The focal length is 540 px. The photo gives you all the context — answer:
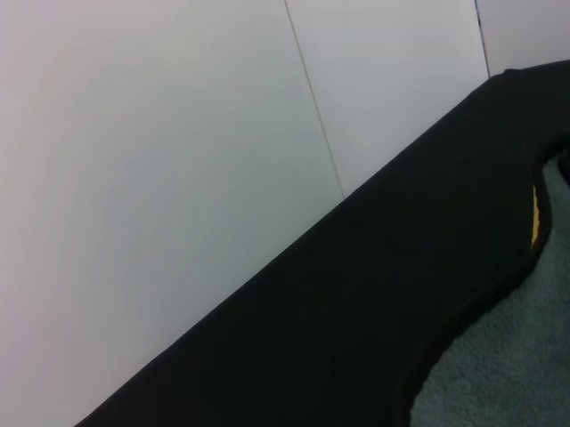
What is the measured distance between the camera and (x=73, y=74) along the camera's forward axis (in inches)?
15.66

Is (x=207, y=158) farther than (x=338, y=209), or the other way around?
(x=338, y=209)

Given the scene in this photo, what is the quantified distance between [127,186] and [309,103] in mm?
220

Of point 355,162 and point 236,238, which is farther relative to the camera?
point 355,162

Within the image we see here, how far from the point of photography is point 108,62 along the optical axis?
0.41 metres

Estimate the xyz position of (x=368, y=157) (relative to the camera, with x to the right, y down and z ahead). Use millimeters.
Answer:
(103, -68, 633)

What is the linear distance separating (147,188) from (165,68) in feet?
0.33

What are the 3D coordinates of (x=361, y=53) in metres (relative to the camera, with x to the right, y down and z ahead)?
(0.091, -0.182, 0.610)

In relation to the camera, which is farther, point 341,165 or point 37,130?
point 341,165

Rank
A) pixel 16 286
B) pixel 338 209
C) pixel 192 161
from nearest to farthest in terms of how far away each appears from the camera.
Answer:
1. pixel 16 286
2. pixel 192 161
3. pixel 338 209

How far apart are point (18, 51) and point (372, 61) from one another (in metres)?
0.38

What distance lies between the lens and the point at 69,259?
1.334 ft

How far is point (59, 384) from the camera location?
408 mm

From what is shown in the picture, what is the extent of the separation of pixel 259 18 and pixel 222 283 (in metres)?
0.25

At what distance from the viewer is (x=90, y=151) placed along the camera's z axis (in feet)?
1.35

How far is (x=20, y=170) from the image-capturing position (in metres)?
0.38

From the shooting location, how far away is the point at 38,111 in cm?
38.6

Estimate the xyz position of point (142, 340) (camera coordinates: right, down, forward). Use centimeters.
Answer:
(-11.3, 10.3, 45.1)

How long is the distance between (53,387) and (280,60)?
1.143 feet

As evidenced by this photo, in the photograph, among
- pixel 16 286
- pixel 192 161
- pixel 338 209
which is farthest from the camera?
pixel 338 209

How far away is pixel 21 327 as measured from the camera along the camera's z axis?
389mm

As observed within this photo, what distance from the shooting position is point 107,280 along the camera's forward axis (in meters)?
0.43

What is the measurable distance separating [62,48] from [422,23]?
0.46 m
